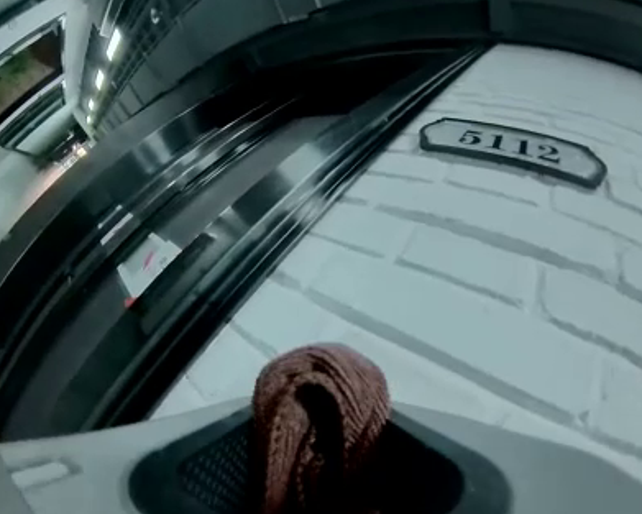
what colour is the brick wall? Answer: White
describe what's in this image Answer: A tilted wide-angle view of a pale brick wall with a 5112 sign beside a dark door frame, a corridor with lights at upper left, and a brown ribbed fabric item at the bottom.
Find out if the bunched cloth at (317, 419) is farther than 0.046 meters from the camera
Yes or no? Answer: yes
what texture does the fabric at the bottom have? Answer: Ribbed, knit-like
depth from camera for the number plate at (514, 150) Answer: It's 0.274 meters away.
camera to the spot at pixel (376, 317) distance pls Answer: Maybe 0.192 meters.
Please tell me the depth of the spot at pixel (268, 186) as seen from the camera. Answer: Roughly 0.301 meters.
